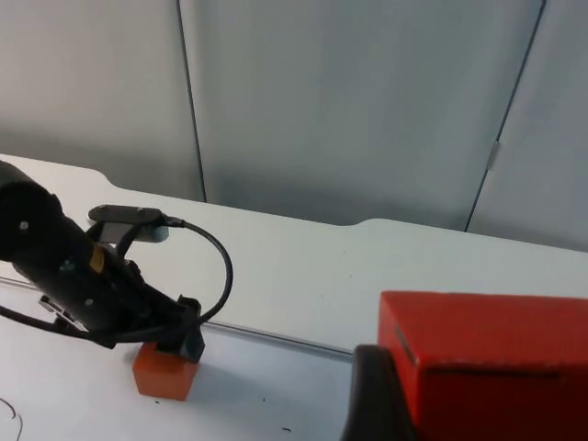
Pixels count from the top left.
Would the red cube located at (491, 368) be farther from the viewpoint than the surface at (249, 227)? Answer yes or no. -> no
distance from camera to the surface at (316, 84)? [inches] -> 28 inches
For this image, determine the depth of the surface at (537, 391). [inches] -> 4 inches
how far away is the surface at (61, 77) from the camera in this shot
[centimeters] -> 80 centimeters
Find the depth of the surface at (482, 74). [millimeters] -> 639 millimeters
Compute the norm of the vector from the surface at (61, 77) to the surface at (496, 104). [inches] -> 23 inches
